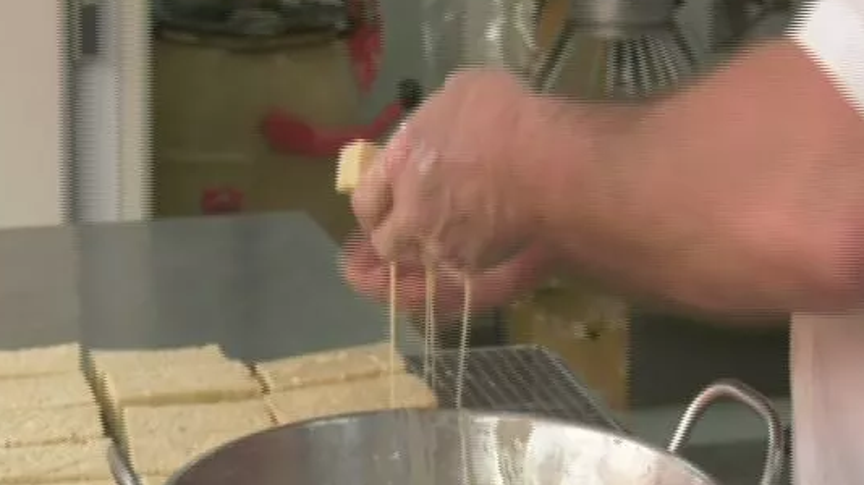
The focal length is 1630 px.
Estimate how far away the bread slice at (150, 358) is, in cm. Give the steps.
Endpoints: (90, 363), (227, 355)
Actual size ≈ 9.1 cm
Size in the image = √((227 − 90)² + (363 − 355)²) = 137 px
Distance from the camera = focal length × actual size / size in the image = 1630 × 9.1 / 137 = 108.3 cm
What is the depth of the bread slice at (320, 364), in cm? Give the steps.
Endpoints: (259, 378), (401, 356)
Actual size ≈ 9.3 cm
Size in the image = √((401 − 259)² + (378 − 356)²) = 144 px
Distance from the camera = focal length × actual size / size in the image = 1630 × 9.3 / 144 = 105.3 cm
